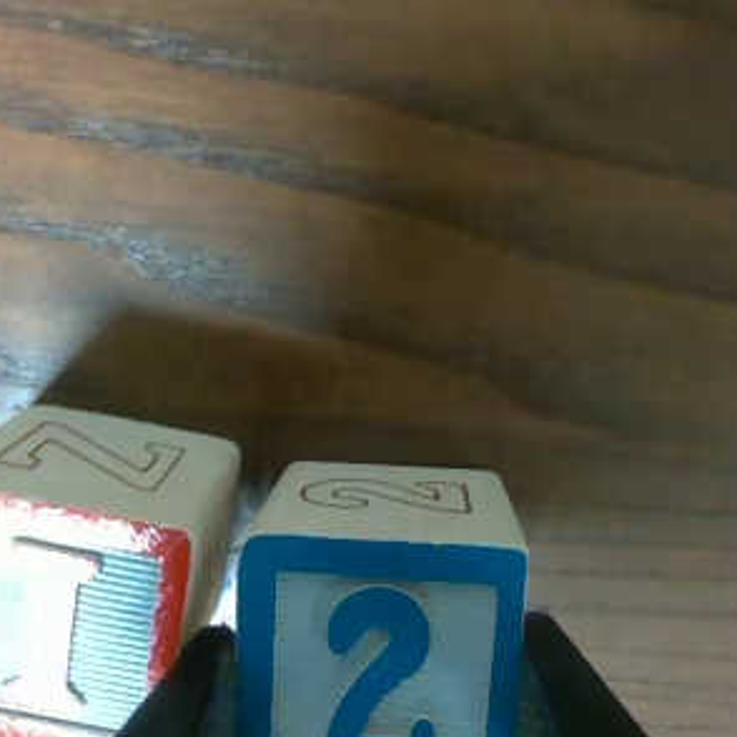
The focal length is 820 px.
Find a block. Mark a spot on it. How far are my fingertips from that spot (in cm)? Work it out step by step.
Where the fingertips would meet: at (359, 686), depth: about 9.5 cm
Block: at (382, 557), depth: about 8.3 cm
Forward = object depth - fingertip depth = 8.3 - 9.5 = -1.2 cm
Right of the fingertips: about 0.2 cm
Down from the fingertips: about -1.8 cm
Straight-line distance = sqrt(forward^2 + right^2 + down^2) = sqrt((-1.2)^2 + 0.2^2 + (-1.8)^2) = 2.2 cm
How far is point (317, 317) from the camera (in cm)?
10.8
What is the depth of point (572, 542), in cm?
11.5
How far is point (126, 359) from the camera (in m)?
0.11
